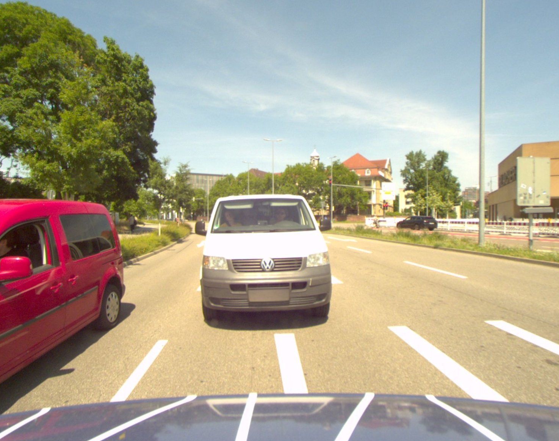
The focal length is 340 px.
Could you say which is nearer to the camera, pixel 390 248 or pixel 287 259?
pixel 287 259

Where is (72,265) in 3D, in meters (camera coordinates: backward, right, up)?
(-3.95, -2.49, -0.54)

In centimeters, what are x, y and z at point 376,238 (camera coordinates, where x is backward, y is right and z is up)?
(-2168, 579, -110)

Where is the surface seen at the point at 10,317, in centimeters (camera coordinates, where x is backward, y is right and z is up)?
(-275, -230, -83)

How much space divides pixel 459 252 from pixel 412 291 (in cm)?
715

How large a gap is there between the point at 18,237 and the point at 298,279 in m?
3.12

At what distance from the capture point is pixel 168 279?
30.6ft

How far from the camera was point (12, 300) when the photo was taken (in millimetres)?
2574

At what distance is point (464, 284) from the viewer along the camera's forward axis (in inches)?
325

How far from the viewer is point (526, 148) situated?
103ft

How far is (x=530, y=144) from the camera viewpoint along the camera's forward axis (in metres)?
31.2

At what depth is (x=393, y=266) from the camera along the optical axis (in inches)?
444

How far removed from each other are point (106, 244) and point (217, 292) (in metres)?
1.98

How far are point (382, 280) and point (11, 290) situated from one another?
7.95 m

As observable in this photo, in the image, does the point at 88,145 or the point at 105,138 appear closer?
the point at 88,145

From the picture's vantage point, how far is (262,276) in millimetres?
4478

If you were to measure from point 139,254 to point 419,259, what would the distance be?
35.6ft

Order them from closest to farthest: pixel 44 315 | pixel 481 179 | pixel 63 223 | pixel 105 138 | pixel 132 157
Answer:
1. pixel 44 315
2. pixel 63 223
3. pixel 105 138
4. pixel 481 179
5. pixel 132 157

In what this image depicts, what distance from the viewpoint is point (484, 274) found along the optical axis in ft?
30.9

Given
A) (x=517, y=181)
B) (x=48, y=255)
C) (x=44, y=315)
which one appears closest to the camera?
(x=44, y=315)

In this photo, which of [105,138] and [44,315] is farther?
[105,138]

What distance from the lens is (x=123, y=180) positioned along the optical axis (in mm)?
31873

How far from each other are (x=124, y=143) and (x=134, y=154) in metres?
3.19
